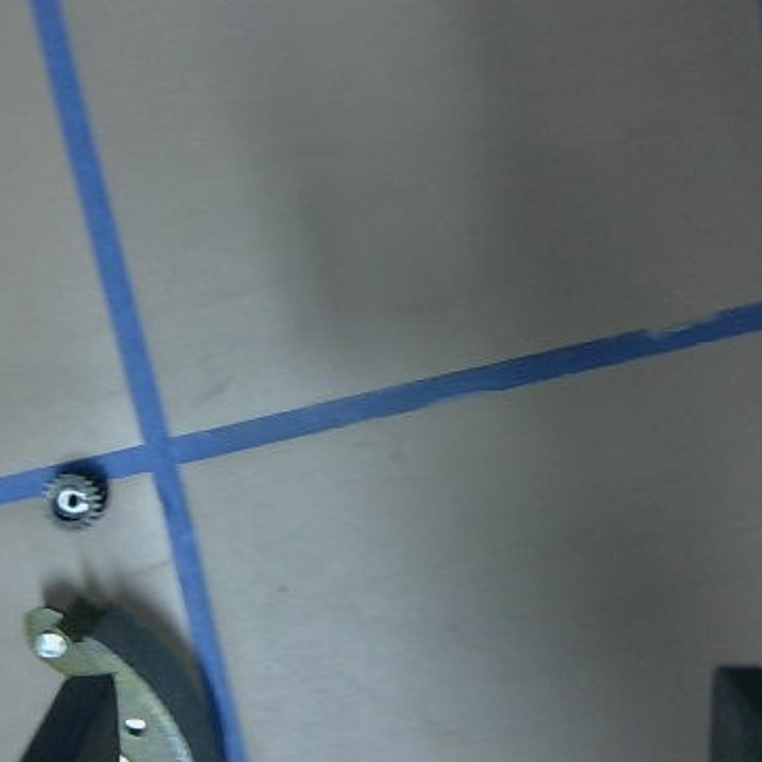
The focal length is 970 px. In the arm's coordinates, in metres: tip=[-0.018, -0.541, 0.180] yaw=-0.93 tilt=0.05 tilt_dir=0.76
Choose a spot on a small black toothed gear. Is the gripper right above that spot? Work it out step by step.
Small black toothed gear: pixel (78, 496)
Going straight down, the gripper lands at: (376, 469)
Offset right in the image ≈ -0.106 m
Offset up in the image ≈ -0.007 m
Image right, in the arm's axes = (cos(yaw), sin(yaw)) = (cos(-0.93), sin(-0.93)) = (0.598, -0.802)
Image up, in the arm's axes = (-sin(yaw), cos(yaw)) = (0.802, 0.598)
Move = offset right · image right + offset up · image up = -0.106 · (0.598, -0.802) + (-0.007) · (0.802, 0.598) = (-0.069, 0.081) m
New position = tip + move = (-0.018, -0.541) + (-0.069, 0.081) = (-0.087, -0.460) m
Distance to move = √((-0.069)² + 0.081²) = 0.106 m
Lined up (within 0.02 m)? 0.106 ≥ 0.02, so no
